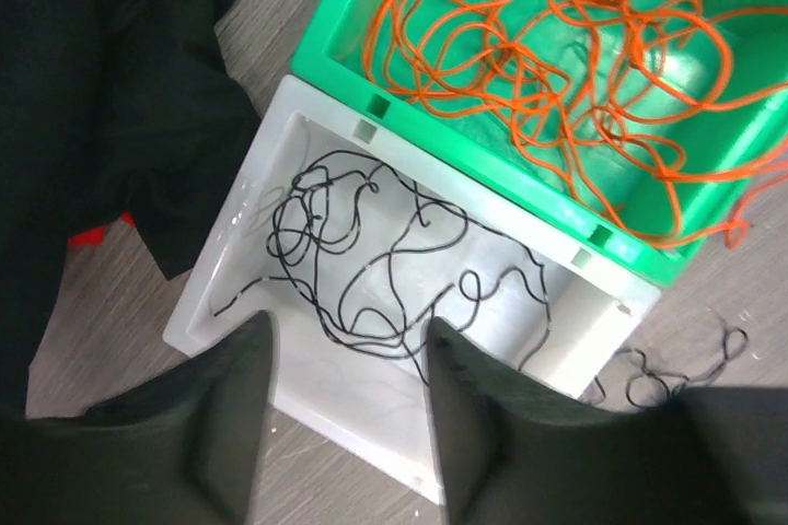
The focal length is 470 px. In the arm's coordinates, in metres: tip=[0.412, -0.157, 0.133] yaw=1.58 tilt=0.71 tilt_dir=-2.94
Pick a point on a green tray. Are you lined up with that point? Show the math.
Green tray: at (776, 41)
Where the gripper would land if lowered vertically: (383, 263)
Gap right in the picture ≈ 0.157 m
Gap up in the picture ≈ 0.098 m
Picture right, in the arm's axes = (cos(yaw), sin(yaw)) = (cos(1.58), sin(1.58)) = (-0.009, 1.000)
Picture up, in the arm's axes = (-sin(yaw), cos(yaw)) = (-1.000, -0.009)
Move = gap right × picture right + gap up × picture up = 0.157 × (-0.009, 1.000) + 0.098 × (-1.000, -0.009) = (-0.099, 0.156) m
Goal = tip + move = (0.412, -0.157) + (-0.099, 0.156) = (0.313, -0.001) m
Distance to move = √((-0.099)² + 0.156²) = 0.185 m
Lined up (within 0.02 m)? 0.185 ≥ 0.02, so no
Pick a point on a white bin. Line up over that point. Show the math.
White bin: at (347, 393)
Where the gripper would land if lowered vertically: (383, 263)
Gap right in the picture ≈ -0.010 m
Gap up in the picture ≈ -0.050 m
Picture right, in the arm's axes = (cos(yaw), sin(yaw)) = (cos(1.58), sin(1.58)) = (-0.009, 1.000)
Picture up, in the arm's axes = (-sin(yaw), cos(yaw)) = (-1.000, -0.009)
Move = gap right × picture right + gap up × picture up = -0.010 × (-0.009, 1.000) + (-0.050) × (-1.000, -0.009) = (0.050, -0.010) m
Goal = tip + move = (0.412, -0.157) + (0.050, -0.010) = (0.462, -0.167) m
Distance to move = √(0.050² + (-0.010)²) = 0.051 m
Lined up before the move (within 0.02 m)? 0.051 ≥ 0.02, so no
